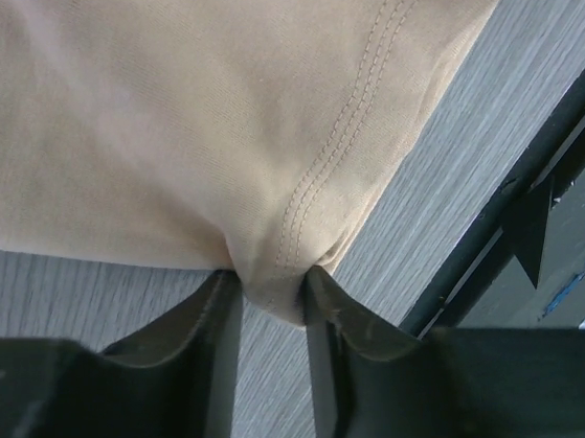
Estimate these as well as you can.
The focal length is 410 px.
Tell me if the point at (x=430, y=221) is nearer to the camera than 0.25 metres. yes
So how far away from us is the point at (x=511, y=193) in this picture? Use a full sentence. From where the picture was taken, the point at (x=511, y=193) is about 210 millimetres away.
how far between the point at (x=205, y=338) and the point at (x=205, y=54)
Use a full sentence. The segment joining the point at (x=205, y=338) and the point at (x=205, y=54) has a length of 68 millimetres.
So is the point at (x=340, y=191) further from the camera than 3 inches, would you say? yes
